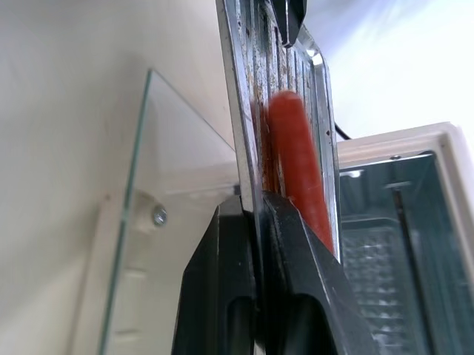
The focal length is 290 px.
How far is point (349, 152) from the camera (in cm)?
23.9
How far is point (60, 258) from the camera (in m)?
0.14
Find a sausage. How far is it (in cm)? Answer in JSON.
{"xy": [296, 155], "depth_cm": 10.7}
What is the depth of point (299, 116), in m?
0.11
